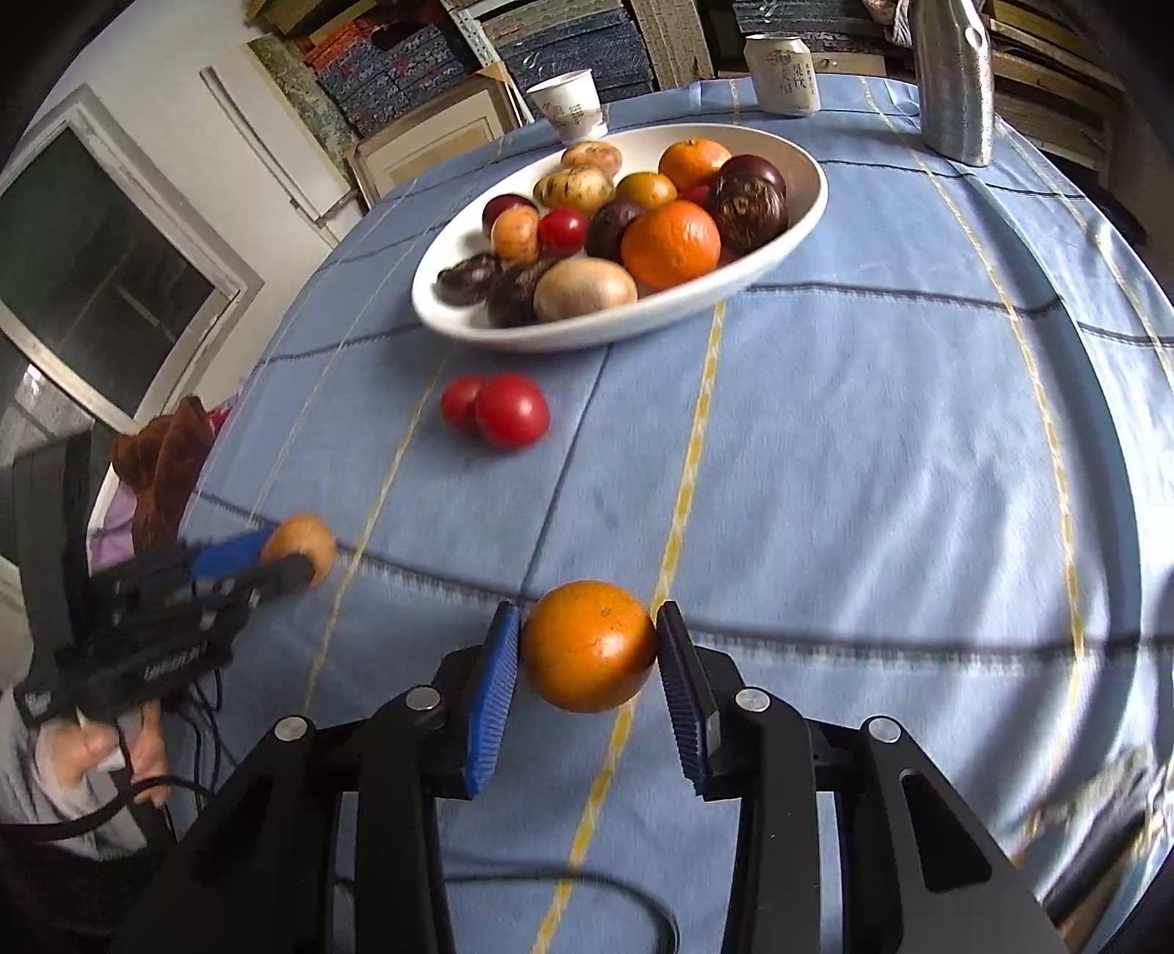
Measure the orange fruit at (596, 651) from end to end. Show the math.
Physical size ~ 3.5 cm
Opposite edges: (529, 618), (647, 676)
Size in the image = sqrt((647 - 529)**2 + (676 - 618)**2) = 131 px
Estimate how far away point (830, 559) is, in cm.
13.2
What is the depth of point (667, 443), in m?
0.17
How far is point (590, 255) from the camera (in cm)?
20.7
